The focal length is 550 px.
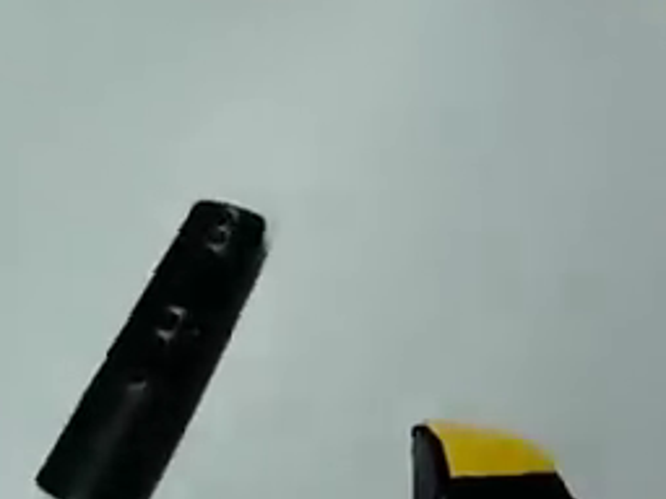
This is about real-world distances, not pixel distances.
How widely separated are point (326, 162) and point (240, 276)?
0.087 metres

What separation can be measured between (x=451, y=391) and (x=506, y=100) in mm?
199

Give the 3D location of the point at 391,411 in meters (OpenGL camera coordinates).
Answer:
(0.027, -0.067, -0.223)

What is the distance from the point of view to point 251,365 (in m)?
0.228

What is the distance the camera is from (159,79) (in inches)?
12.69

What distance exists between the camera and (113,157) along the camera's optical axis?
283 millimetres

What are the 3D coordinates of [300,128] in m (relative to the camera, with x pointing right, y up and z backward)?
(-0.018, 0.068, -0.308)

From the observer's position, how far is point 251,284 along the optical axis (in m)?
0.249

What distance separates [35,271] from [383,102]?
8.68 inches

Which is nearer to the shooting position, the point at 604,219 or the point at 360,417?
the point at 360,417

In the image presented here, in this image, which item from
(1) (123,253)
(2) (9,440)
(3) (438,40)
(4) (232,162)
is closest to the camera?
(2) (9,440)

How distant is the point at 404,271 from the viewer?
26.2 centimetres

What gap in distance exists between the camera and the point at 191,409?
213 mm

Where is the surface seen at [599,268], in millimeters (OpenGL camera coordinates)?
(145, -16, -272)

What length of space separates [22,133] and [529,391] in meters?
0.309

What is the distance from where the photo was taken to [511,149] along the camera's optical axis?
0.315 m

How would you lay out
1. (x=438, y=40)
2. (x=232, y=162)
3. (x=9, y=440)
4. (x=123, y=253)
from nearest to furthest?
1. (x=9, y=440)
2. (x=123, y=253)
3. (x=232, y=162)
4. (x=438, y=40)

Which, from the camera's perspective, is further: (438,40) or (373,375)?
(438,40)

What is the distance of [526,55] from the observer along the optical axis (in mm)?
373

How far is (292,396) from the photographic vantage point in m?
0.223

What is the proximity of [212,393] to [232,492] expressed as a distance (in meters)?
0.043

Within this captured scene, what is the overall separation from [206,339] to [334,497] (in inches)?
3.36

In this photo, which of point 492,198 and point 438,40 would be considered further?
point 438,40
